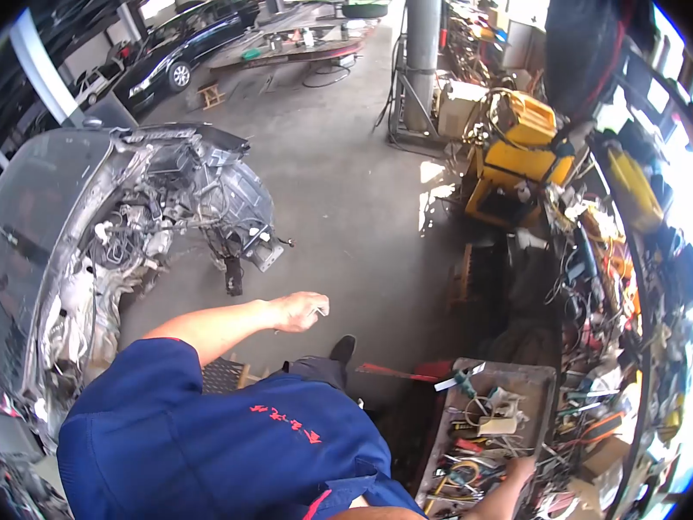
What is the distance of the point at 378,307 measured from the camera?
1.549m

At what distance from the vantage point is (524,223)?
1.445 meters

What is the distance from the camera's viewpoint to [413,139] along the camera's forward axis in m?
2.069

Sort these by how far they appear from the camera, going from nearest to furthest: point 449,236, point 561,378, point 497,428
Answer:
point 497,428 < point 561,378 < point 449,236

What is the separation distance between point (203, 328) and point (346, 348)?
1094 millimetres

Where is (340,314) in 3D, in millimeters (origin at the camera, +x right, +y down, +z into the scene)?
(-35, 329, 1570)

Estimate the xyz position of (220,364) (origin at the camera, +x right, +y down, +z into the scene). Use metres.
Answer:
(-0.625, 0.516, 1.138)

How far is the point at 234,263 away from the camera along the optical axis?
4.088 feet

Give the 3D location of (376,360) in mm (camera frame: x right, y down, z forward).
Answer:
(170, 566, 1420)

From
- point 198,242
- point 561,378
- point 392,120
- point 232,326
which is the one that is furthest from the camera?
point 392,120

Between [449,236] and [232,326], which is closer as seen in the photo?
[232,326]

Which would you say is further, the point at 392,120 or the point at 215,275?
the point at 392,120

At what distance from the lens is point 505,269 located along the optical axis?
1.310 meters

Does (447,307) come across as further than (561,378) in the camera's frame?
Yes

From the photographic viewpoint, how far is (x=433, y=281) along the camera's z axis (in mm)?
1520

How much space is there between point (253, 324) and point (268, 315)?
0.038 metres

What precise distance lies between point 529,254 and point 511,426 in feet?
3.233

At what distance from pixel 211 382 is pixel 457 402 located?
1113 millimetres

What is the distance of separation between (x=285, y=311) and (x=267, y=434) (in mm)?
332

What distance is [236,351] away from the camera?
1496 millimetres

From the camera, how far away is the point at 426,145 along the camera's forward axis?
205.1 cm

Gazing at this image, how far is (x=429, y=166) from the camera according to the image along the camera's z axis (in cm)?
191.4

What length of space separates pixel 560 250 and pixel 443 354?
0.838m
